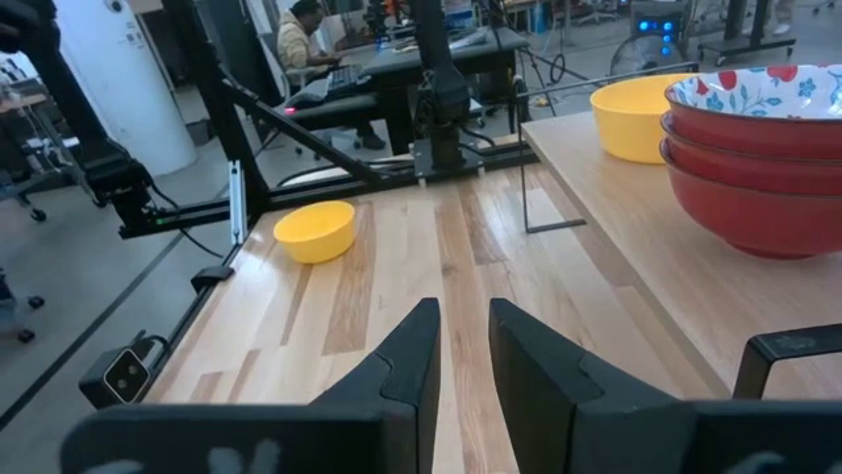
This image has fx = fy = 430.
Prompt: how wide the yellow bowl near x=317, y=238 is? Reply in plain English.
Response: In reality, the yellow bowl near x=317, y=238 is 11.7 centimetres wide.

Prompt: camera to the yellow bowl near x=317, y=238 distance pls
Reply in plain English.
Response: The estimated depth of the yellow bowl near x=317, y=238 from the camera is 57.6 centimetres.

